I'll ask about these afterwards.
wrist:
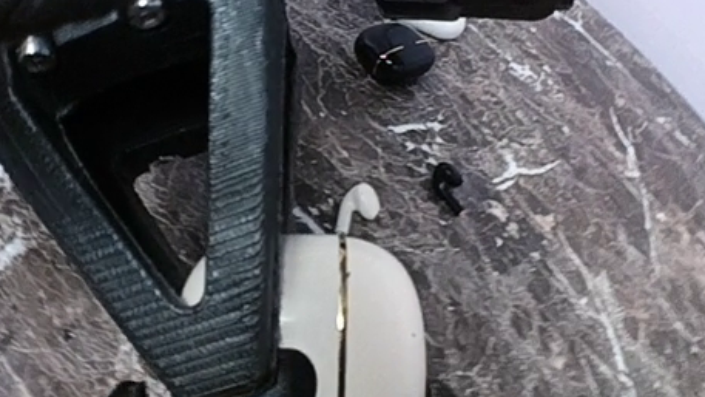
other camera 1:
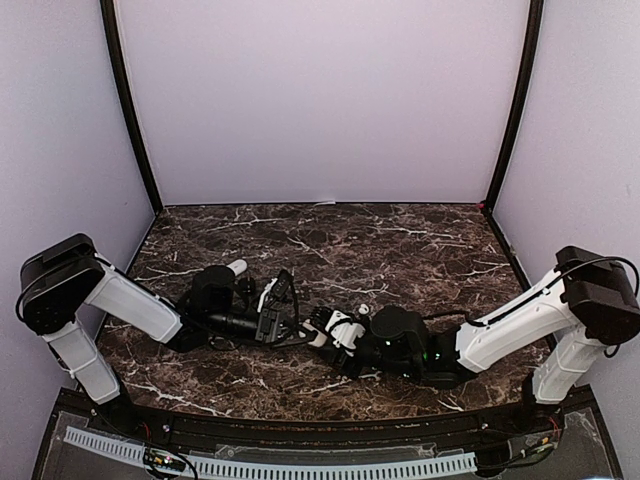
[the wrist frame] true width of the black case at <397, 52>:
4.6 centimeters
